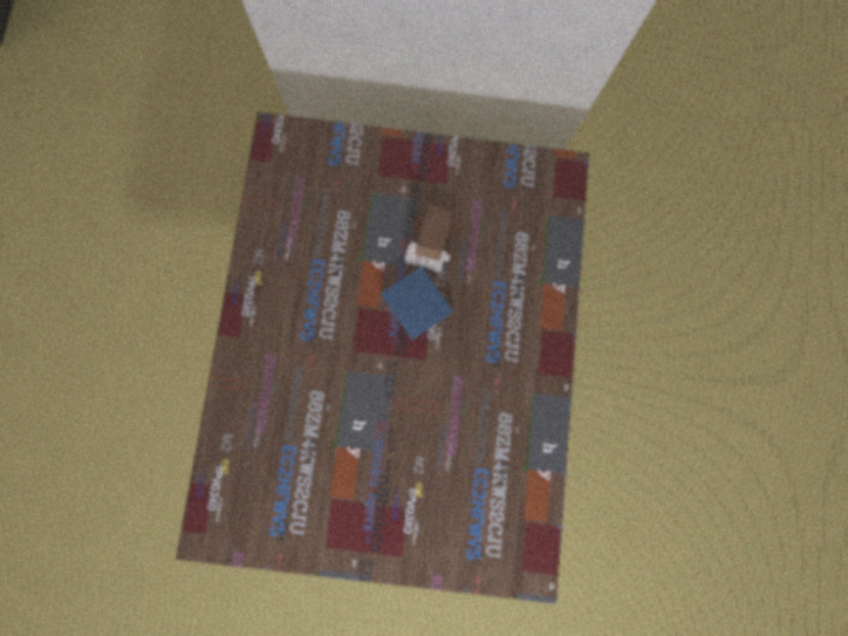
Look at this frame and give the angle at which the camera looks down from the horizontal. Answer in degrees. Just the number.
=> 81
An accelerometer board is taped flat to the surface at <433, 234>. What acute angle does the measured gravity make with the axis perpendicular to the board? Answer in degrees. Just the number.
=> 27
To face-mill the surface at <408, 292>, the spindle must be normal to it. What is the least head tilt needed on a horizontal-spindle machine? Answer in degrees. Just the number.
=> 90
